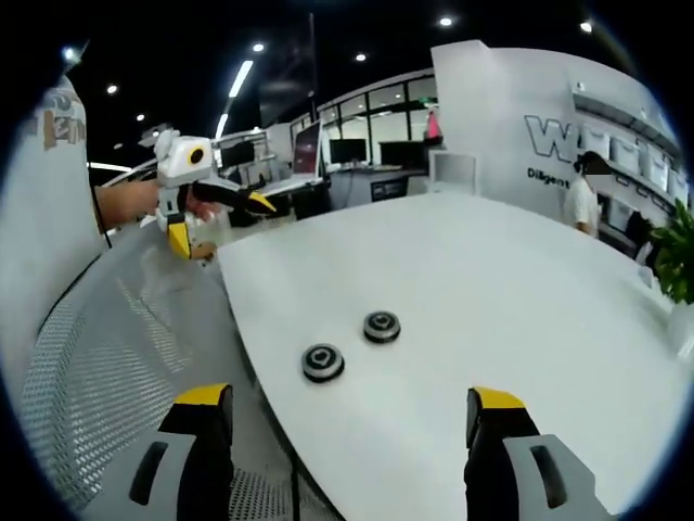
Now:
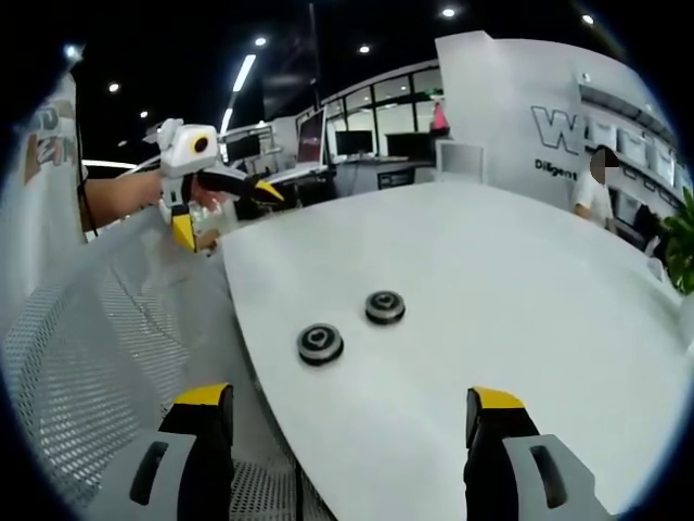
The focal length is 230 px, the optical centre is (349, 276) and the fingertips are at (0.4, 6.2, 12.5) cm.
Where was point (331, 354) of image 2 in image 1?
[333, 372]
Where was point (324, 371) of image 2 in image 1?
[327, 388]
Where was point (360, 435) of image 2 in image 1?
[363, 446]
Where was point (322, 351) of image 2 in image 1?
[325, 369]
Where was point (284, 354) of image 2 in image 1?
[289, 371]
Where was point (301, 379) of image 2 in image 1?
[306, 395]
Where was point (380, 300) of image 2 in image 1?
[377, 320]
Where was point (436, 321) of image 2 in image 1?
[430, 339]
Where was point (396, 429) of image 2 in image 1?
[396, 440]
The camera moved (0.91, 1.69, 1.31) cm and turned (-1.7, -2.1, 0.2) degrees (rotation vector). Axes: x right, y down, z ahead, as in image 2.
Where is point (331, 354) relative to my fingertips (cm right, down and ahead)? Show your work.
Same point in image 1: (333, 372)
Lens distortion: small
Without the rotation = (333, 372) rotated by (1.7, 2.1, -0.2) degrees = (342, 364)
Shift in x = 342 − 331 = 11 px
Pixels from centre = 342 − 349 = -7 px
Depth = (focal length × move right − pixels from centre × move ahead) ÷ shift = (230 × 0.91 − (-7) × 1.31) ÷ 11 = (209.3 − (-9.17)) ÷ 11 = 218.47 ÷ 11 = 19.9 cm
Right of the camera ≈ -1.6 cm
Down from the camera ≈ 7.0 cm
From the fingertips = (right, down, depth) − fingertips = (-1.6, 7.0, 19.9) − (0.4, 6.2, 12.5) = (-2.0, 0.8, 7.4) cm
Between the fingers? no
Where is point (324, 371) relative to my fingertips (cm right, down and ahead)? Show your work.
Same point in image 1: (327, 388)
Lens distortion: small
Without the rotation = (327, 388) rotated by (1.7, 2.1, -0.2) degrees = (336, 379)
Shift in x = 336 − 324 = 12 px
Pixels from centre = 336 − 349 = -13 px
Depth = (focal length × move right − pixels from centre × move ahead) ÷ shift = (230 × 0.91 − (-13) × 1.31) ÷ 12 = (209.3 − (-17.03)) ÷ 12 = 226.33 ÷ 12 = 18.9 cm
Right of the camera ≈ -2.2 cm
Down from the camera ≈ 8.4 cm
From the fingertips = (right, down, depth) − fingertips = (-2.2, 8.4, 18.9) − (0.4, 6.2, 12.5) = (-2.6, 2.2, 6.4) cm
Between the fingers? no
